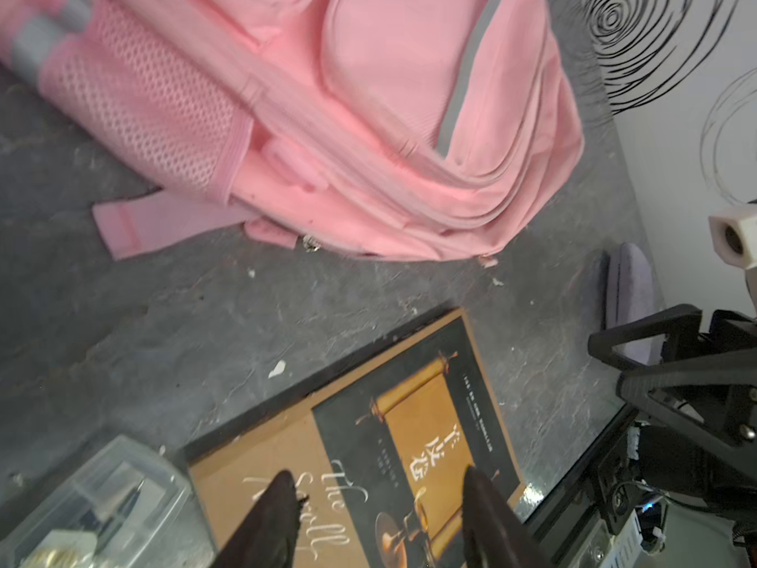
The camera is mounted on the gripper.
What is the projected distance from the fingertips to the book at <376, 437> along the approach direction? 102 mm
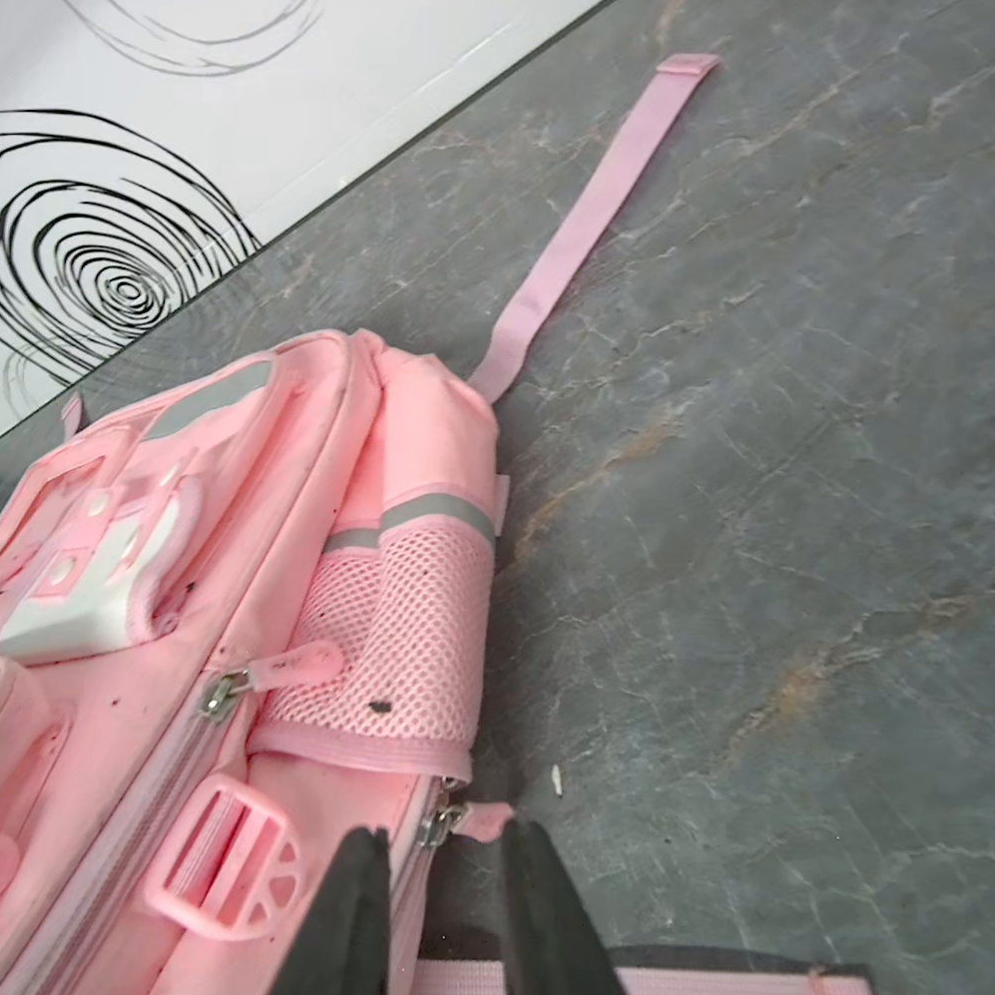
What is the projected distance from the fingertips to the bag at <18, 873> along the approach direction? 56 mm
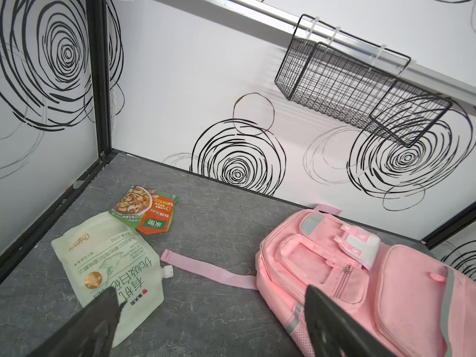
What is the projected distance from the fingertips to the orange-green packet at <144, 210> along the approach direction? 320 mm
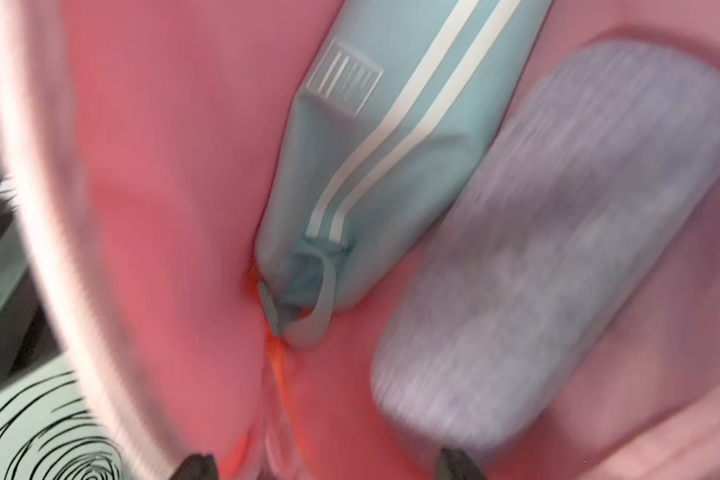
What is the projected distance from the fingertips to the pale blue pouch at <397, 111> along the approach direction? 123 mm
